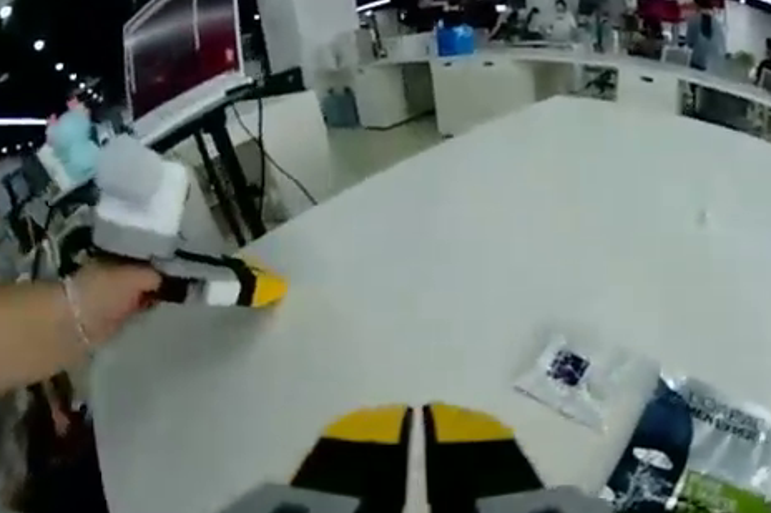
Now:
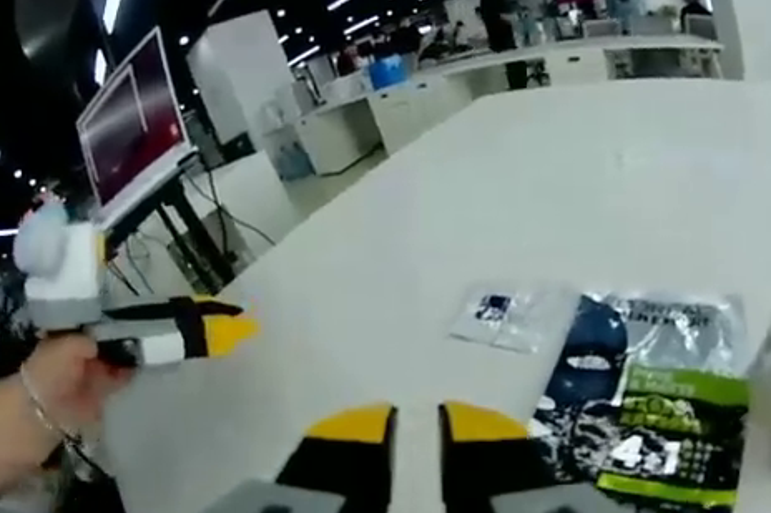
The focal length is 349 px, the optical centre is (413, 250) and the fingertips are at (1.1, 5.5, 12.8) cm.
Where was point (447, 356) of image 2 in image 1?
[508, 406]
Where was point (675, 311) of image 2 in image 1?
[736, 418]
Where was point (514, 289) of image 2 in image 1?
[591, 350]
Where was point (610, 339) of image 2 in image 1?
[677, 436]
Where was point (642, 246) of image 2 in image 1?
[718, 333]
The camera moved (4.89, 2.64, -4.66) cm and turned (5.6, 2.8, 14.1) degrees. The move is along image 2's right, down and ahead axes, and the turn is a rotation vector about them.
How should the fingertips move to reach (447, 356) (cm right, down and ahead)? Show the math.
Same point in image 1: (508, 406)
Lens distortion: too large to triangulate
Depth by eye: about 22.1 cm
Right of the camera: about 2.3 cm
Down from the camera: about 6.9 cm
From the fingertips = (right, down, depth) - fingertips = (2.3, 6.9, 22.1) - (1.1, 5.5, 12.8) = (1.2, 1.4, 9.3) cm
Between the fingers? no
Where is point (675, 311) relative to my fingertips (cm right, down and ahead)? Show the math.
Same point in image 1: (736, 418)
Lens distortion: too large to triangulate
Depth by eye: about 17.3 cm
Right of the camera: about 16.7 cm
Down from the camera: about 3.9 cm
From the fingertips = (right, down, depth) - fingertips = (16.7, 3.9, 17.3) - (1.1, 5.5, 12.8) = (15.6, -1.6, 4.5) cm
Between the fingers? no
